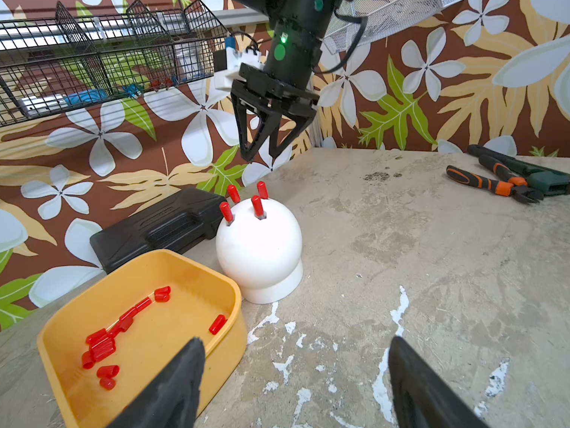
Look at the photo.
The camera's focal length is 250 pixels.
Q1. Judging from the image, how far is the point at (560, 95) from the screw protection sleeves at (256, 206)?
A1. around 61.7 centimetres

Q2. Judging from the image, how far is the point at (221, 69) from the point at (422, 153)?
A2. around 50.9 centimetres

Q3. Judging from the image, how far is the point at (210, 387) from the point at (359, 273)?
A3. around 21.4 centimetres

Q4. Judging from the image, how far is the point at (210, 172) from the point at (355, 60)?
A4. around 51.1 centimetres

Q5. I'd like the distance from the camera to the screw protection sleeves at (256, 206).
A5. around 30.3 centimetres

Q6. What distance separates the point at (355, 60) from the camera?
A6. around 70.8 centimetres

